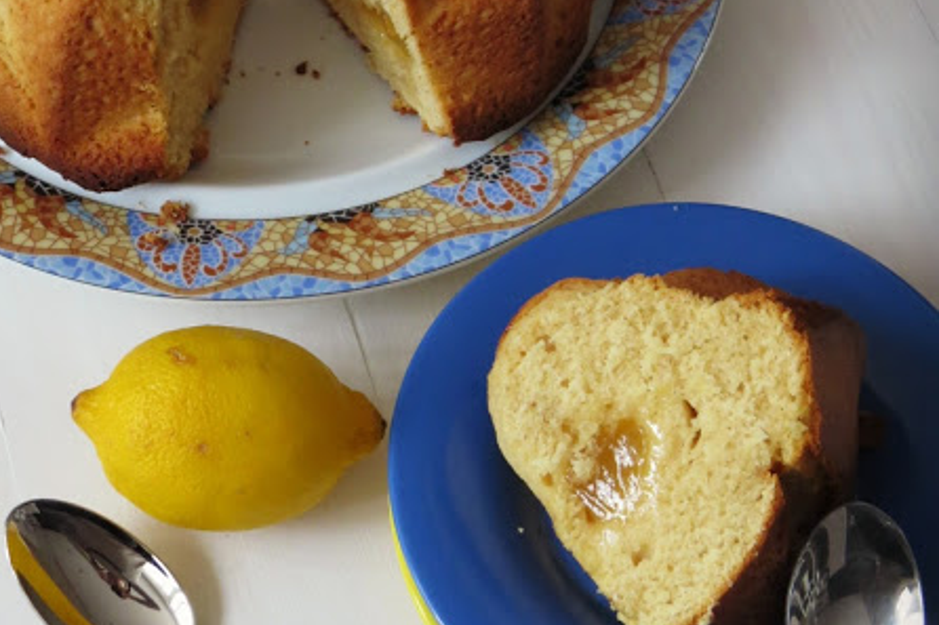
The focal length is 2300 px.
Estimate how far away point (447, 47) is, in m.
0.676
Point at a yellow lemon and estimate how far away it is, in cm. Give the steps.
Location: (226, 428)
Opposite edges: (76, 421), (384, 432)
Size in pixels = sqrt((384 - 76)^2 + (432 - 421)^2) = 308 px
Actual size ≈ 8.0 cm
Distance from the camera = focal length * actual size / size in pixels = 2300 * 8.0 / 308 = 59.7 cm
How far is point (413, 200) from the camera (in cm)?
67.6
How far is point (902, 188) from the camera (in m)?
0.706
